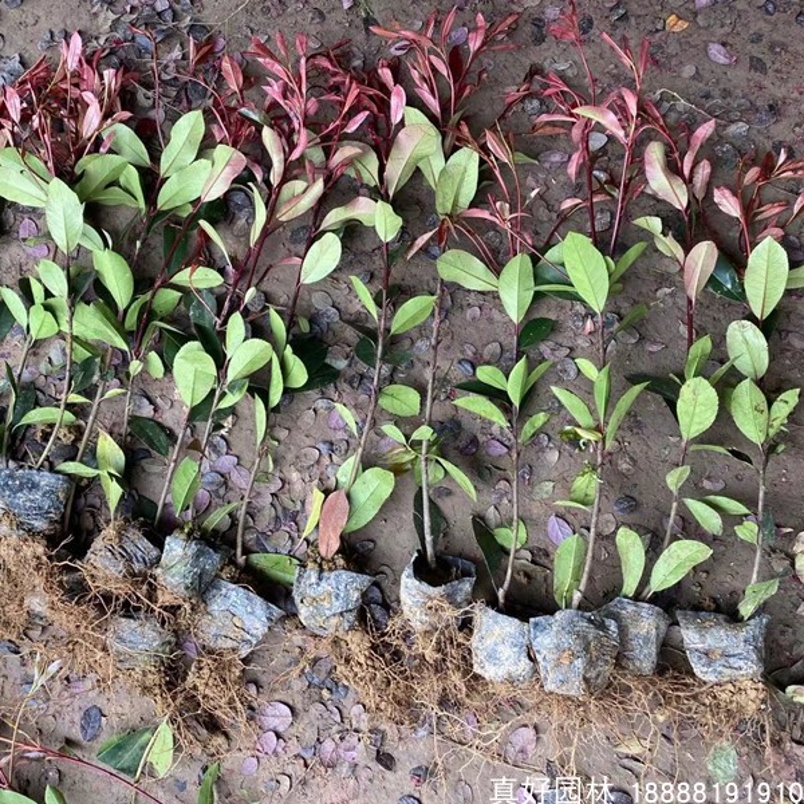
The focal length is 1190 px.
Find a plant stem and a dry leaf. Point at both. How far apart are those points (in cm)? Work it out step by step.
Plant stem: at (429, 424), depth: about 114.6 cm
Dry leaf: at (332, 523), depth: about 110.7 cm
Difference across the image: about 12.9 cm
Depth difference = 114.6 - 110.7 = 3.9 cm
Distance = sqrt(difference across the image^2 + depth difference^2) = sqrt(12.9^2 + 3.9^2) = 13.5 cm
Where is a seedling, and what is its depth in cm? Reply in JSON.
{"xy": [759, 404], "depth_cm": 105.9}
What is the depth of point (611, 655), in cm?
106.6
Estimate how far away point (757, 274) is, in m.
1.058
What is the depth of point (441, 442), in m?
1.143
